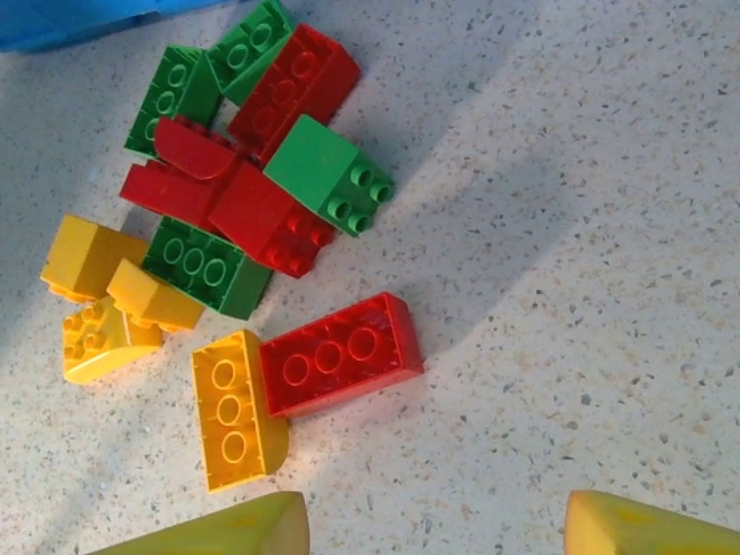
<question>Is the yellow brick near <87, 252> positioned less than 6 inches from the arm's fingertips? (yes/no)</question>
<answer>No</answer>
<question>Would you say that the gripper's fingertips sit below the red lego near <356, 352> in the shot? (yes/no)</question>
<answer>Yes</answer>
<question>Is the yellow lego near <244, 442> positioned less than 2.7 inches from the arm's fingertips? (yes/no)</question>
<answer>No</answer>
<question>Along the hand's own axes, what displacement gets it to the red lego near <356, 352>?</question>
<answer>Left: 1.2 inches, down: 1.1 inches, forward: 4.3 inches</answer>
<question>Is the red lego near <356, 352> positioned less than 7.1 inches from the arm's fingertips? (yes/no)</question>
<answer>Yes</answer>
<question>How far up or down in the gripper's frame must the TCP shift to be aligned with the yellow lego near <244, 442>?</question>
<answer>Down: 2.8 inches</answer>
